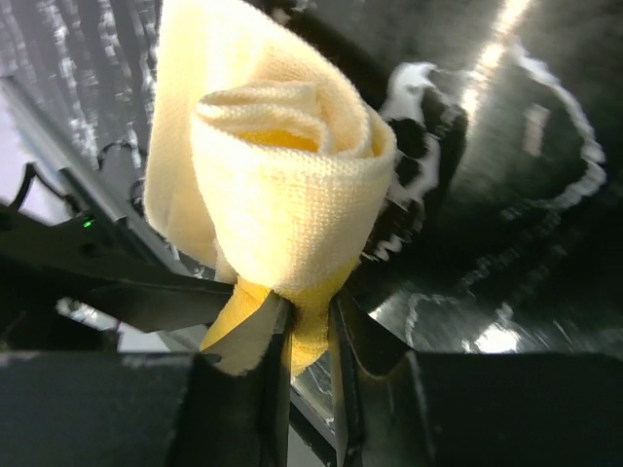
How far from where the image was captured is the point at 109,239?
14.75 inches

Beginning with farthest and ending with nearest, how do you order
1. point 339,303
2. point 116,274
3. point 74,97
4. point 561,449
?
point 74,97
point 116,274
point 339,303
point 561,449

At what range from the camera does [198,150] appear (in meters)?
0.106

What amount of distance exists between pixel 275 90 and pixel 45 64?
0.349m

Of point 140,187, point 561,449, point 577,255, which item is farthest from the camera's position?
point 140,187

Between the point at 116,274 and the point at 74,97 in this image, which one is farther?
the point at 74,97

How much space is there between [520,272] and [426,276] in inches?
1.23

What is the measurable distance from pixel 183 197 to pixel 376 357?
111mm

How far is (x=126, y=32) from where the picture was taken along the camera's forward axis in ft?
0.695

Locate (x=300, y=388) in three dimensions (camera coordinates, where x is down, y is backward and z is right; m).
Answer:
(0.093, -0.234, -0.009)

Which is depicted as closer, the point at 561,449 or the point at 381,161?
the point at 561,449

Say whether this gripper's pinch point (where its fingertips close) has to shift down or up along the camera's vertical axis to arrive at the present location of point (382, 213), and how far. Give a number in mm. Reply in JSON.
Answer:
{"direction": "up", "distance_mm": 28}

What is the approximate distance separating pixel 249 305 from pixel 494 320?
0.081 m

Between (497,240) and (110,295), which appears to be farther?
(110,295)

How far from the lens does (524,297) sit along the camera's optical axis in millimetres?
108

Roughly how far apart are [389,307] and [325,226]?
0.060 m

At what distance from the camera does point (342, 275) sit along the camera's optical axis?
0.124 metres

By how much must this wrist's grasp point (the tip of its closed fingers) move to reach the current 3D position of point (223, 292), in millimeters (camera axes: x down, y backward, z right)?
(6, -28, -41)

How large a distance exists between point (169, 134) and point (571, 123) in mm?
128

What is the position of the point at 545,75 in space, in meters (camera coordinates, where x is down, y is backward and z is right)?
(-0.036, -0.084, 0.051)

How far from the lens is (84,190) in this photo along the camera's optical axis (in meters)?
0.409

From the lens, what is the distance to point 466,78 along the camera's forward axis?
9.6 cm

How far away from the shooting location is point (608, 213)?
0.282 ft

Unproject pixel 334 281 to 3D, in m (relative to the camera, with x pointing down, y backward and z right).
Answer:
(0.014, -0.123, 0.006)

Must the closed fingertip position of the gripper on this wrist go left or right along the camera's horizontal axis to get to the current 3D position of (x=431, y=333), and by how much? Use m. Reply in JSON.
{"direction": "right", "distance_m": 0.044}

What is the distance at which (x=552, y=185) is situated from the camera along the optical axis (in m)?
0.092

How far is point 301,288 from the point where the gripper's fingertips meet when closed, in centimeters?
3.0
